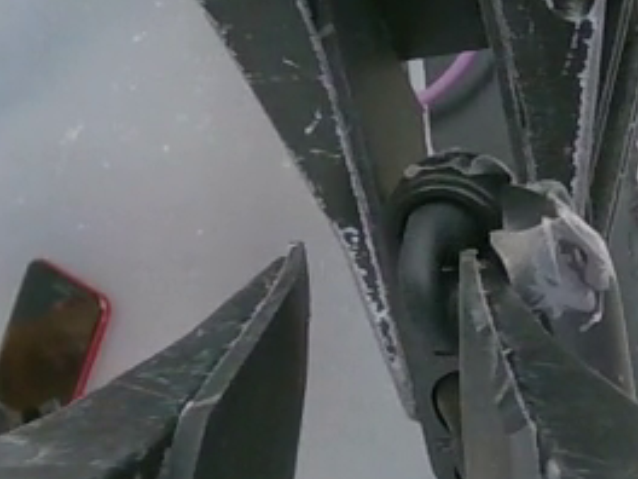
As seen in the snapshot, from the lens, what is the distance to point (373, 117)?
164 mm

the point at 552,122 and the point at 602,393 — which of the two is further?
the point at 552,122

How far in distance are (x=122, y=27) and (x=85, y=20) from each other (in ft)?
0.11

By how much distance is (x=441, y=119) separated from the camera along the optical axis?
0.50 metres

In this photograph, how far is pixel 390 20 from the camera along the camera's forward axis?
187mm

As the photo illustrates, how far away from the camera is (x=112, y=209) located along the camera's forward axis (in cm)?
61.9

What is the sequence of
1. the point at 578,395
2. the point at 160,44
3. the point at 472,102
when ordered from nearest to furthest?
the point at 578,395 → the point at 472,102 → the point at 160,44

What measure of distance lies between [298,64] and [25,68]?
0.56 m

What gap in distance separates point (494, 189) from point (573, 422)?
0.216 feet

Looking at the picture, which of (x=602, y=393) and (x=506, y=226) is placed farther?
(x=506, y=226)

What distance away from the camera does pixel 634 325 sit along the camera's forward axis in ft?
1.45

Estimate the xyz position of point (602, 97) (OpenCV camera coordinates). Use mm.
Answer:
(49, -24, 160)

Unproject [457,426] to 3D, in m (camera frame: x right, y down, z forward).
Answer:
(0.024, 0.032, 0.165)

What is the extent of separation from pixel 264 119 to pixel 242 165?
0.098ft

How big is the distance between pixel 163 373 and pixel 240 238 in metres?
0.46

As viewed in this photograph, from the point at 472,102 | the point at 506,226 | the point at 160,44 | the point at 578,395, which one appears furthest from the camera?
the point at 160,44

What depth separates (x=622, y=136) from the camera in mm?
182

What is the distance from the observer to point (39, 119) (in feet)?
2.17

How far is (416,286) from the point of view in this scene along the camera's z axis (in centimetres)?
15.5

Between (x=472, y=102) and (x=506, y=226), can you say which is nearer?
(x=506, y=226)

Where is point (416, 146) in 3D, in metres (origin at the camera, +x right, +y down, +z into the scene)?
(0.020, -0.019, 0.189)

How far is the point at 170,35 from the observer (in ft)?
1.98

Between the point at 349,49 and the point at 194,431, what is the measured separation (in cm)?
8.5
